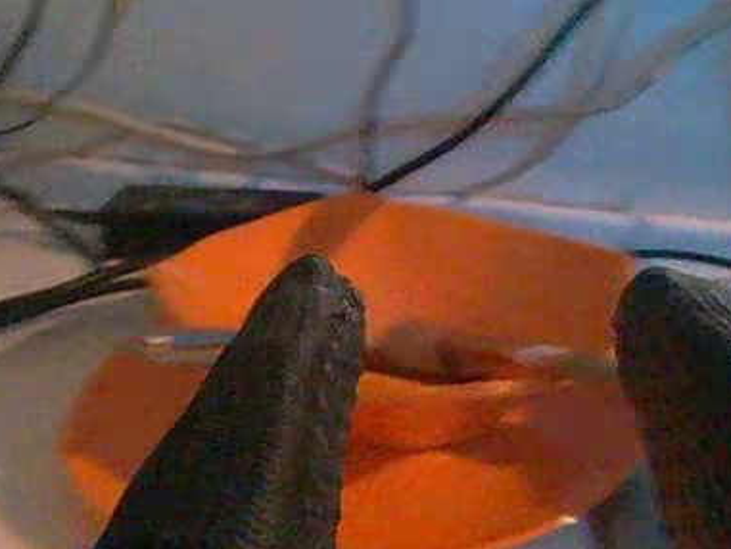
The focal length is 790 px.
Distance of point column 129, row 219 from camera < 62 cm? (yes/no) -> yes
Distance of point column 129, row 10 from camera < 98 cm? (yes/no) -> yes
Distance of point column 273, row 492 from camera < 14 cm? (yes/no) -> yes
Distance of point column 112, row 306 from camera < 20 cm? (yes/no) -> no
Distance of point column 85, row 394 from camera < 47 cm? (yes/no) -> yes
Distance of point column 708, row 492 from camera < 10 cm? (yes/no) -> yes
